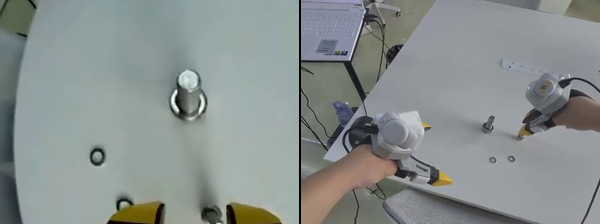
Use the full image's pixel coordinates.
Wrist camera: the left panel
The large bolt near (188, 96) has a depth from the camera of 0.156 m.
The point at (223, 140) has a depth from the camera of 0.193 m.
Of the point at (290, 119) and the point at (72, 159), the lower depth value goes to the point at (290, 119).
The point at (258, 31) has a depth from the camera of 0.224 m.
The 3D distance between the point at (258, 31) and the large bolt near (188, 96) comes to 0.154 m.
